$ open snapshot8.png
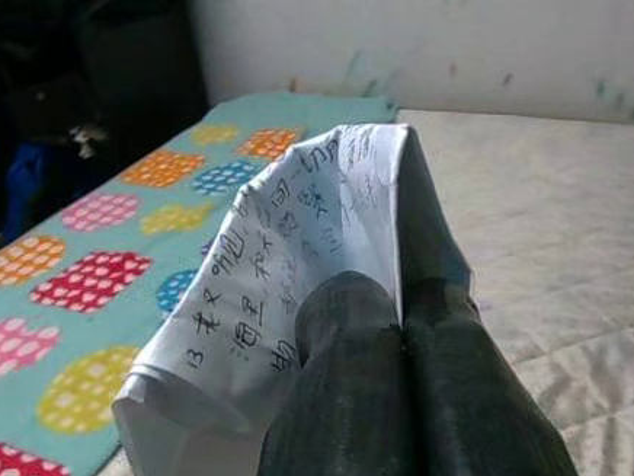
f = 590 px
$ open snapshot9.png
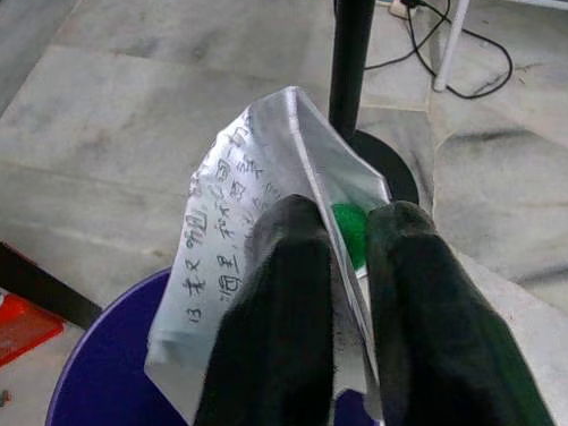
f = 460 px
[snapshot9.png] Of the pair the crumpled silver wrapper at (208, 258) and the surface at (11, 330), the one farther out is the surface at (11, 330).
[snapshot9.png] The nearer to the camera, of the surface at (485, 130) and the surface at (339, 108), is the surface at (339, 108).
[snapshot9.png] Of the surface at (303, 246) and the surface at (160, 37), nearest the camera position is the surface at (303, 246).
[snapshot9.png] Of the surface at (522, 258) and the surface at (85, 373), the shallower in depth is the surface at (85, 373).
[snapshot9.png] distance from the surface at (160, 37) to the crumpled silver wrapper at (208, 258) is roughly 96.6 cm
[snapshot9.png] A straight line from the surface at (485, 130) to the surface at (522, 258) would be 25.4 cm long.
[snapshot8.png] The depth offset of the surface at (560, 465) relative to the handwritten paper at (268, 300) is -4.8 cm.
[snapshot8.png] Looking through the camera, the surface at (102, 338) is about 76.1 cm away.
